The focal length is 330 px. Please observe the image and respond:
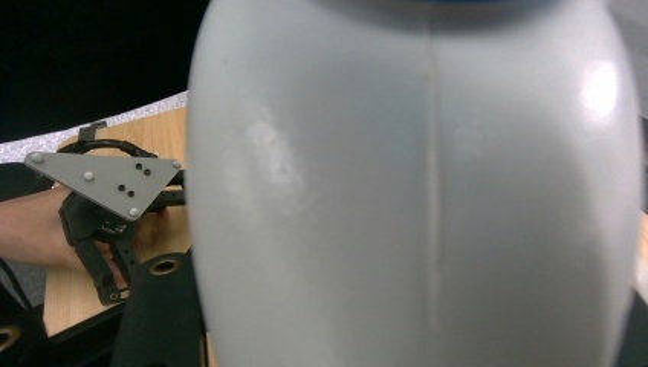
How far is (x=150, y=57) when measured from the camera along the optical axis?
111.7 cm

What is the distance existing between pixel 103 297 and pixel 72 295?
8.9 cm

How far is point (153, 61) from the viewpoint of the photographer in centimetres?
113.3

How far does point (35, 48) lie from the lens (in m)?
0.94

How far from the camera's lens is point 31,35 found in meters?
0.92

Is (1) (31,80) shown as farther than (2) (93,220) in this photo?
Yes

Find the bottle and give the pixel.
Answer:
(413,190)

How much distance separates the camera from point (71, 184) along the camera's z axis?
0.21m

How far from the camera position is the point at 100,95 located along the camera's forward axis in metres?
1.12

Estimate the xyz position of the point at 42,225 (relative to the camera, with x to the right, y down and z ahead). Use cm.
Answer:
(-23.8, 3.6, 27.9)

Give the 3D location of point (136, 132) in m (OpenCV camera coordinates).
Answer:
(-0.257, -0.070, 0.455)

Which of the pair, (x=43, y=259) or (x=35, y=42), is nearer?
(x=43, y=259)

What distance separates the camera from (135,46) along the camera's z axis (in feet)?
3.50

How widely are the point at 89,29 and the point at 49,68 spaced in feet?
0.55

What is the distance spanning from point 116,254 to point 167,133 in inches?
8.94

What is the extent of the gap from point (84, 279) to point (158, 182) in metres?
0.16

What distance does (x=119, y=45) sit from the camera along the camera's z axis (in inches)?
41.08

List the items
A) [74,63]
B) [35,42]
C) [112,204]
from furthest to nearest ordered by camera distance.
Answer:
[74,63], [35,42], [112,204]
